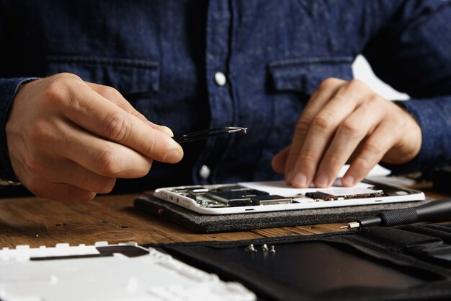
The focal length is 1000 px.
Operator: Camera-to-disassembled smartphone at x=281, y=196 range?
Robot: 69.8 cm from the camera.
Operator: how far the black repair mat at x=259, y=217 from the disassembled smartphone at x=281, y=196
Robot: 4.9 cm or so.
Operator: Is the spot at x=192, y=40 less than 200 cm from the camera?
Robot: yes
Operator: Determine whether the black repair mat at x=259, y=217 is positioned at a distance of less than 30 cm from the camera.
Robot: no
Operator: Roughly how far is the spot at x=192, y=40 from the spot at x=256, y=229 in the actual scene?
Robot: approx 34.0 cm
Operator: Depth check: which is nearer the camera, the spot at x=189, y=105 or the spot at x=47, y=102?
Robot: The spot at x=47, y=102 is nearer the lens.
